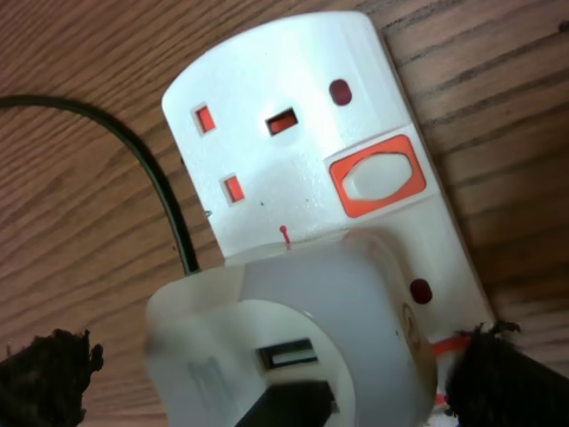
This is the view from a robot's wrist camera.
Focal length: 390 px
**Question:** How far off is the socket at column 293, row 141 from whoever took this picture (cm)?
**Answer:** 10.3 centimeters

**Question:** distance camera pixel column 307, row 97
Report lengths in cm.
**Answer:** 10.0 centimeters

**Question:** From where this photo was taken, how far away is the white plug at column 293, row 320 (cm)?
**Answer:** 7.5 centimeters

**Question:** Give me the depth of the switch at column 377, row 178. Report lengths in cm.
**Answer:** 9.9 centimeters

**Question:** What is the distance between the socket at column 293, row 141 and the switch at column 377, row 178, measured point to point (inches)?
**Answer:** 0.9 inches

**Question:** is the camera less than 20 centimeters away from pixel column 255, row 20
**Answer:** yes

